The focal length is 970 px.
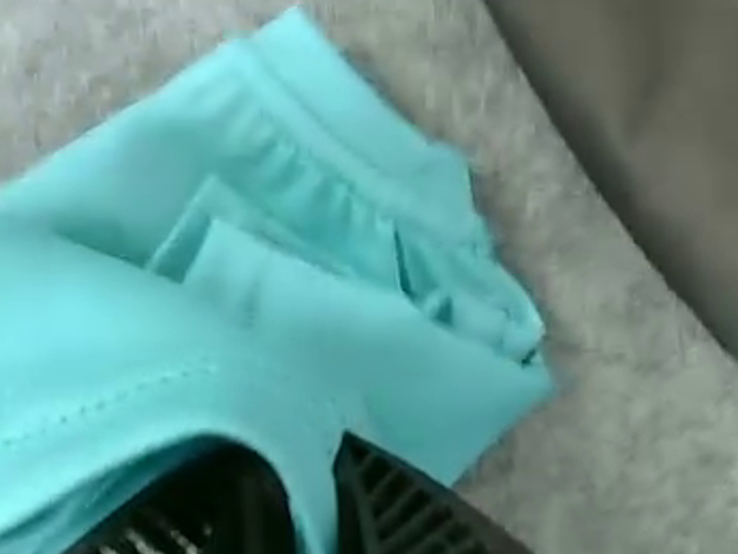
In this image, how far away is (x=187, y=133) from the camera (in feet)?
0.724

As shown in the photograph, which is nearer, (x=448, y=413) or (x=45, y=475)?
(x=45, y=475)

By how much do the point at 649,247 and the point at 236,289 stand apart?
0.377ft

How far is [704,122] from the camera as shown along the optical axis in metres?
0.248

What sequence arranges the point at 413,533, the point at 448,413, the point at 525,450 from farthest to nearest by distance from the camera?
the point at 525,450 > the point at 448,413 > the point at 413,533

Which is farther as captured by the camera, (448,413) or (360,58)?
(360,58)

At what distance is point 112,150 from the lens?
0.213 m

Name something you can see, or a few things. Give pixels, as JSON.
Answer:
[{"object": "teal shirt", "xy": [105, 334]}]

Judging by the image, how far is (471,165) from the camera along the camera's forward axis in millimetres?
257

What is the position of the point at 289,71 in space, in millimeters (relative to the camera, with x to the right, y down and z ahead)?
(-19, -48, 230)

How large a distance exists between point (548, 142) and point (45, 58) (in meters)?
0.133

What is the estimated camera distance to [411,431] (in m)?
0.207

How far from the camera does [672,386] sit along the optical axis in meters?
0.255

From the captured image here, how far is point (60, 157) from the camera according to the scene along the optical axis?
21.2 centimetres

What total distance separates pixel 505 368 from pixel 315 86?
79 millimetres

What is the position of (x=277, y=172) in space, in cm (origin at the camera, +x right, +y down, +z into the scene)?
(-2.1, -2.4, 22.4)

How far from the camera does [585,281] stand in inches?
10.08

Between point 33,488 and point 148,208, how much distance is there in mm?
100
